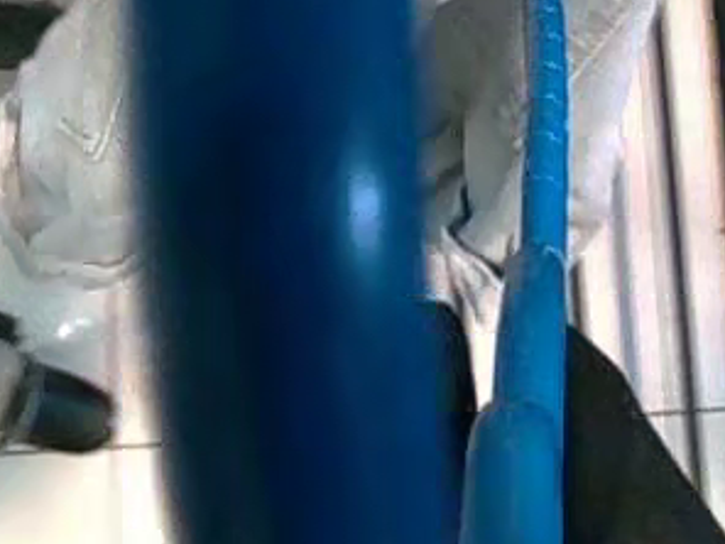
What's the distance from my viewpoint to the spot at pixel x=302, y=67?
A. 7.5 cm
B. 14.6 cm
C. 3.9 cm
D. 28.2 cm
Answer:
A.
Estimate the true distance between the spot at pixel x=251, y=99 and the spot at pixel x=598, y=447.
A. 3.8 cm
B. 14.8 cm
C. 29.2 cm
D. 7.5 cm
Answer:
A.
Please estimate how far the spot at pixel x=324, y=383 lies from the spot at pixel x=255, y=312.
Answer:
0.8 cm.
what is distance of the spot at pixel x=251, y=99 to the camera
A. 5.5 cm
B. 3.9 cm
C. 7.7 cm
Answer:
C.
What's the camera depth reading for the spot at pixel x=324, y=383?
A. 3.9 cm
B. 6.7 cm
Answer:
B.
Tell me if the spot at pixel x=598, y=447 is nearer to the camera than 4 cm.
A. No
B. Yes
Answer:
A.
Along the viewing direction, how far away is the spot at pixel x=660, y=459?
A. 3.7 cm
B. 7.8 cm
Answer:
B.
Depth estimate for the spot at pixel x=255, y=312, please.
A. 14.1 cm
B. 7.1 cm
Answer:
B.
